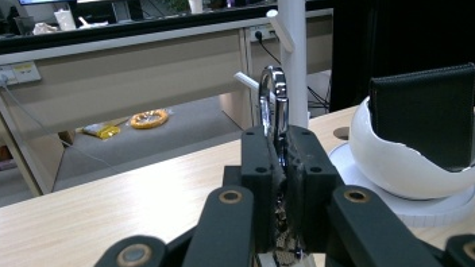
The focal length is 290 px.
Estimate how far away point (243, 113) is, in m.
1.902
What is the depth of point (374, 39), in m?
1.295
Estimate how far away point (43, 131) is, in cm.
134.5
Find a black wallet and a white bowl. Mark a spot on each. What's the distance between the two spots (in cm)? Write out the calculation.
Black wallet: at (421, 101), depth ≈ 28.6 cm
White bowl: at (394, 166), depth ≈ 27.5 cm
Difference in the image plane ≈ 7.0 cm
Depth difference = 28.6 − 27.5 = 1.1 cm
Total distance = √(difference in the image plane² + depth difference²) = √(7.0² + 1.1²) = 7.1 cm
